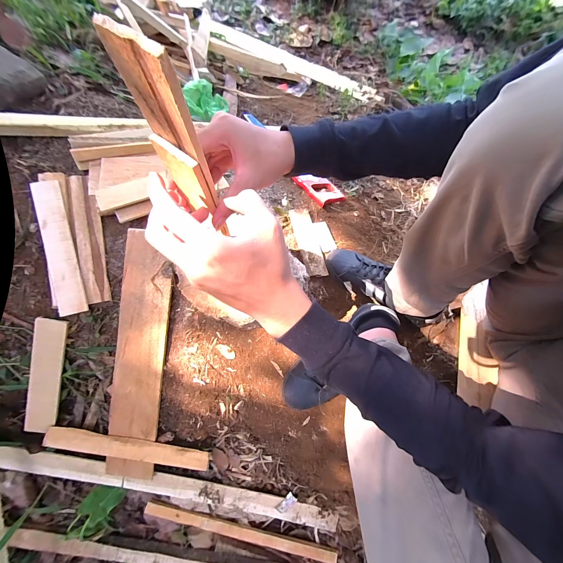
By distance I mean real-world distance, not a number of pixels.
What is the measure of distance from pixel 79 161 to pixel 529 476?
0.83 m

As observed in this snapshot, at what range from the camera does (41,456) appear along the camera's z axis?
545 mm

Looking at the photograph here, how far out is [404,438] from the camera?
248 millimetres

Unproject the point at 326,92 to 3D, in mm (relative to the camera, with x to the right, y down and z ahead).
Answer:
(213, -891, 1156)

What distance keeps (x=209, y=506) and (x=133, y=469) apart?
194mm

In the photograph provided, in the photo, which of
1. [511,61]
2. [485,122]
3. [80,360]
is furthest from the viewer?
[511,61]

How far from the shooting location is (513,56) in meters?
1.38

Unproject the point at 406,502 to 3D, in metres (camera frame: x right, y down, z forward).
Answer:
(0.136, 0.241, 0.268)

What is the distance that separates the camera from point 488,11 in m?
1.39

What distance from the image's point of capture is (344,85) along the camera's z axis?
115.3cm

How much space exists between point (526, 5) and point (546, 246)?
2.22 meters

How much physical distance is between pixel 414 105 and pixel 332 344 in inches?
46.97

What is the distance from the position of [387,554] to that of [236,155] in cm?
44.1

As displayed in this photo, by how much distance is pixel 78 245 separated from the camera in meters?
0.52

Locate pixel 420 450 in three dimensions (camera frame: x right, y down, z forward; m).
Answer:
(0.137, 0.167, 0.243)

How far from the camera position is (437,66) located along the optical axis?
3.682 ft

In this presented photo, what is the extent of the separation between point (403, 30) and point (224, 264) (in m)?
2.02

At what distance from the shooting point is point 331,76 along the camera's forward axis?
1180 millimetres

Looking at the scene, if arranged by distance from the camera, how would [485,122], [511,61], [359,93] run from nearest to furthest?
[485,122] < [359,93] < [511,61]

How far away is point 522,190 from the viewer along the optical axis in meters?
0.17

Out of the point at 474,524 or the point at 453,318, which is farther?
the point at 453,318

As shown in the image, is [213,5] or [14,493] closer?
[14,493]

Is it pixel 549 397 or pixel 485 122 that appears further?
pixel 549 397
